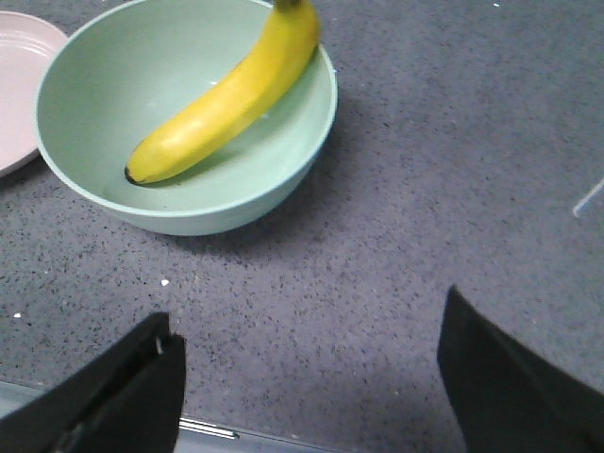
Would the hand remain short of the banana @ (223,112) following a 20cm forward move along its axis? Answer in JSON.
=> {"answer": true}
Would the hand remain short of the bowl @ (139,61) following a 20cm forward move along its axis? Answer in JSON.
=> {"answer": true}
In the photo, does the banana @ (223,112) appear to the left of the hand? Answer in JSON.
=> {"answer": true}
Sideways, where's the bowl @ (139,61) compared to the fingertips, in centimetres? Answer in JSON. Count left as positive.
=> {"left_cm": 13.1}
